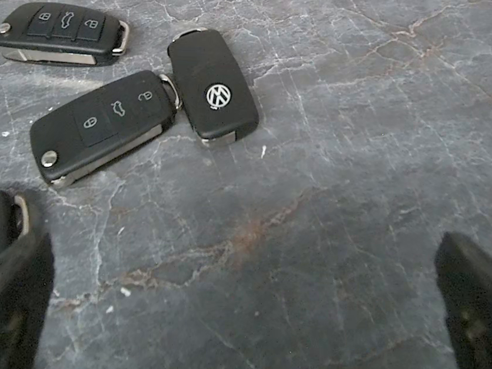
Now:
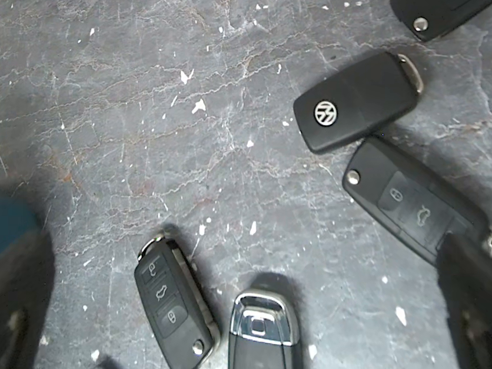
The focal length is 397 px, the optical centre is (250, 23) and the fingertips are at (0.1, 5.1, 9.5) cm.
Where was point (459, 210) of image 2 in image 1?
out of view
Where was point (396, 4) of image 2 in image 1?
[35, 134]
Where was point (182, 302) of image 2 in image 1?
out of view
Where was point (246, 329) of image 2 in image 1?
out of view
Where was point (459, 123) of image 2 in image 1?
[59, 296]
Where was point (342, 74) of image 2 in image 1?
out of view
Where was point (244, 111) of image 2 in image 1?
out of view
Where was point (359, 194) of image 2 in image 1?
out of view
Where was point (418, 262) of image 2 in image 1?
out of view
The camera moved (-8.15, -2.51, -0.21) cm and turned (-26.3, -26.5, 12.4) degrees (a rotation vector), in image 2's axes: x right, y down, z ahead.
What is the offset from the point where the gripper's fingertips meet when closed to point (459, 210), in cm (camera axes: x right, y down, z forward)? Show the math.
In image 1: out of view, so can't triangulate
Depth by eye ≈ 17.8 cm
Right of the camera ≈ 9.4 cm
Down from the camera ≈ 7.8 cm
Offset = (right, down, depth) - fingertips = (9.4, 7.8, 17.8) - (0.1, 5.1, 9.5) = (9.3, 2.7, 8.3) cm
Between the fingers? no
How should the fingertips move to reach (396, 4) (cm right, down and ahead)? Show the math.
In image 1: (35, 134)
Lens distortion: small
Without the rotation = (35, 134) rotated by (26.3, 26.5, -12.4) degrees = (247, -37)
Shift in x = 247 - 396 = -149 px
Pixels from centre = 247 - 250 = -3 px
Depth = (focal length * move right - pixels from centre * move ahead) / shift = (397 * (-8.15) - (-3) * (-0.21)) / (-149) = (-3235.55 - 0.63) / (-149) = -3236.18 / (-149) = 21.7 cm
Right of the camera = (x - centre x) * depth / focal length = (396 - 250) * 21.7 / 397 = 8.0 cm
Down from the camera = (y - centre y) * depth / focal length = (4 - 23) * 21.7 / 397 = -1.0 cm
Offset = (right, down, depth) - fingertips = (8.0, -1.0, 21.7) - (0.1, 5.1, 9.5) = (7.9, -6.1, 12.2) cm
Between the fingers? no
